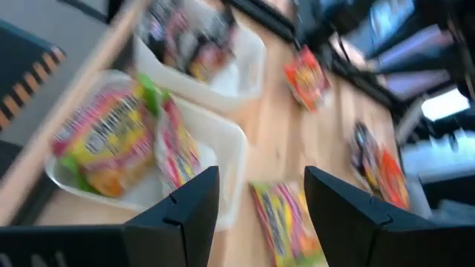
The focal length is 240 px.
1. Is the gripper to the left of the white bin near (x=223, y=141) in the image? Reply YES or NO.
NO
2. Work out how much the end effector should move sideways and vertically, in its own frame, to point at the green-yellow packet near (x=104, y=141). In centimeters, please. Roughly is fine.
The sideways and vertical offset from the gripper's axis to the green-yellow packet near (x=104, y=141) is 14cm to the left and 3cm down.
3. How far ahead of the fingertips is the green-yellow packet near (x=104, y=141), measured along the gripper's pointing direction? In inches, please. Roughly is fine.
Something like 5in.
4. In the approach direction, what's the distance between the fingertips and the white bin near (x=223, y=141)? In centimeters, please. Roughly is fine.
Approx. 25cm.
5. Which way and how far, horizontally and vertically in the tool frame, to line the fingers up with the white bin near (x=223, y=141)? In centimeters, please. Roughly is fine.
The alignment correction needed for the white bin near (x=223, y=141) in the gripper's own frame is 4cm to the left and 8cm down.
